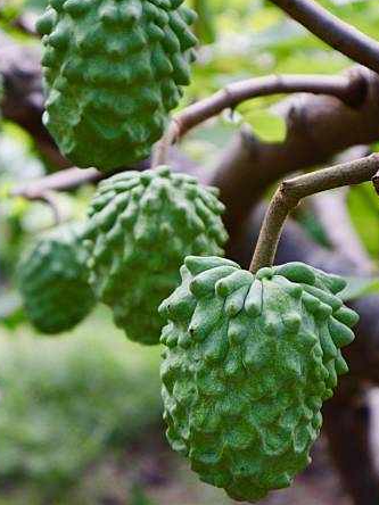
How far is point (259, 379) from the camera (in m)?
0.491
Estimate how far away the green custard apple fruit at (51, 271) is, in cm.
96.1
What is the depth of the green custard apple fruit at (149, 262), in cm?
66.1
